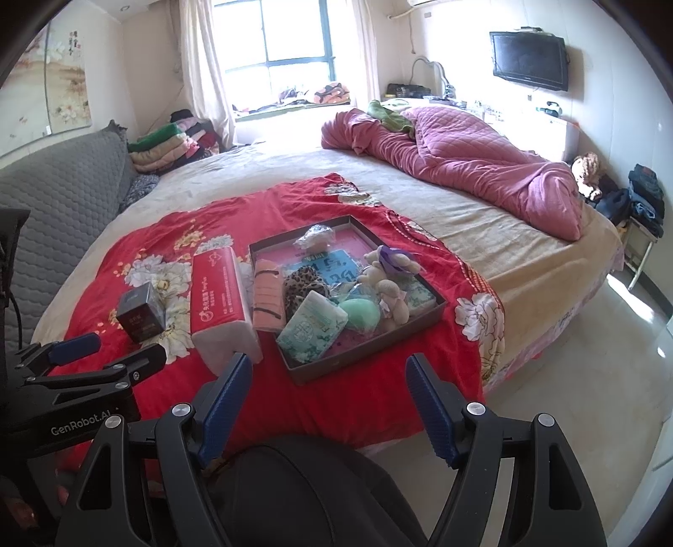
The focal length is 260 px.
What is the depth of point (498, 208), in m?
0.594
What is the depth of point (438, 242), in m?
0.474
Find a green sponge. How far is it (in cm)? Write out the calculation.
Position in the image: (358, 314)
Opposite edges: (359, 298), (359, 333)
Size in pixels = 333 − 298 = 35 px
True size ≈ 4.4 cm
Distance = focal length × true size ÷ size in pixels = 260 × 4.4 ÷ 35 = 32.7 cm
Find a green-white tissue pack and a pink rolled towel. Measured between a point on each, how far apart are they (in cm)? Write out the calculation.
Green-white tissue pack: pixel (313, 328), depth ≈ 28.9 cm
Pink rolled towel: pixel (266, 297), depth ≈ 31.7 cm
Gap across the image ≈ 7.0 cm
Depth gap = 31.7 − 28.9 = 2.8 cm
Total distance = √(gap across the image² + depth gap²) = √(7.0² + 2.8²) = 7.5 cm
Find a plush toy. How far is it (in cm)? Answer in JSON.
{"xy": [391, 290], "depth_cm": 31.7}
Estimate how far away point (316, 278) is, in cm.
36.4
